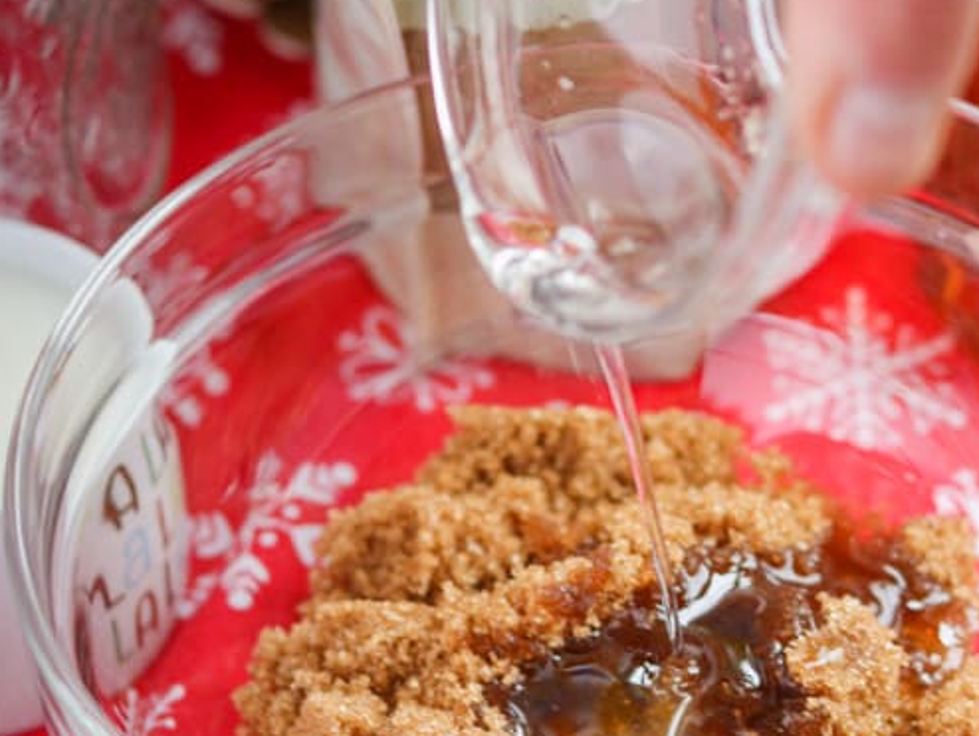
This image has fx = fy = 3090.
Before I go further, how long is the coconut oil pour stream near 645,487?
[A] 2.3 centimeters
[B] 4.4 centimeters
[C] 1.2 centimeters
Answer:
[B]
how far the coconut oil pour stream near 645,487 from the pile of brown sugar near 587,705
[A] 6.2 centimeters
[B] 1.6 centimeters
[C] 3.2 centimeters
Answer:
[C]
